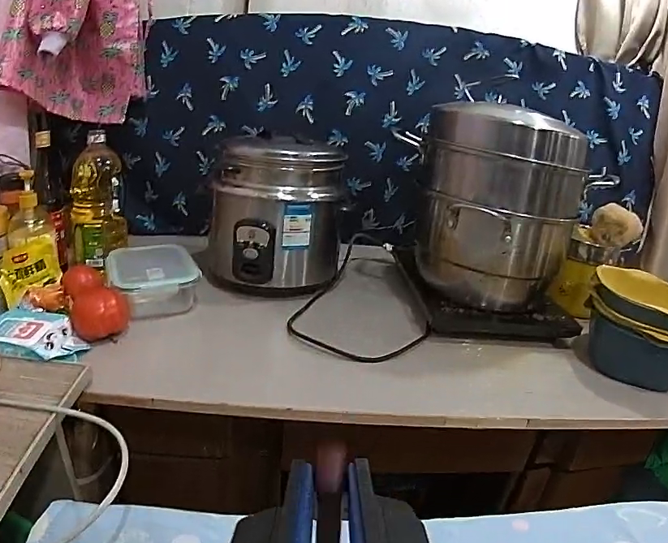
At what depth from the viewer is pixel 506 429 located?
73.0 centimetres

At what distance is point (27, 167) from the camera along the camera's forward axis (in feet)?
2.786

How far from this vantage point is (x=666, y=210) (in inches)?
36.67

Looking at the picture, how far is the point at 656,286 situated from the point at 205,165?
3.105 ft

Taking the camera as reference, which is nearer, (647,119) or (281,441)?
(281,441)

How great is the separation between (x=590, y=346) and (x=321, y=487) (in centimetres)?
77.7

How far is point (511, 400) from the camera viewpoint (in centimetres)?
62.7

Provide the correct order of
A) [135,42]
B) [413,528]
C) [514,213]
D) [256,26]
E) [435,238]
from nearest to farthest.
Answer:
1. [413,528]
2. [514,213]
3. [435,238]
4. [135,42]
5. [256,26]

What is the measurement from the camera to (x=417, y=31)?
0.965 metres

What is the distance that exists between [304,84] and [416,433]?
2.363 ft

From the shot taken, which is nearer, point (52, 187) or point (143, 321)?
point (143, 321)

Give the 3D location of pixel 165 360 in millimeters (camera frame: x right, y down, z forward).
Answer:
(-228, 116, 641)

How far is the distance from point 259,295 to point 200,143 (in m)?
0.412

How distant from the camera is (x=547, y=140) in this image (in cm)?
68.1

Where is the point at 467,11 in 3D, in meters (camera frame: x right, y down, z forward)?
(0.313, -0.632, 1.054)

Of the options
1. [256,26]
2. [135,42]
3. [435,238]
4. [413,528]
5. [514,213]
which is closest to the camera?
[413,528]

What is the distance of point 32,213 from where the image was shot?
700 millimetres

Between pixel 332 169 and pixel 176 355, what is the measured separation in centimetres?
40.4

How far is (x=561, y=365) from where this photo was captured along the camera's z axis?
0.734 m

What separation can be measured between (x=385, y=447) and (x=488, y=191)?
0.414 m

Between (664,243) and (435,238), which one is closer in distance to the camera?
(435,238)

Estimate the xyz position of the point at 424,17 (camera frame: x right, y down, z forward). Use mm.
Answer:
(210, -605, 1058)

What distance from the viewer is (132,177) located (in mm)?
1092
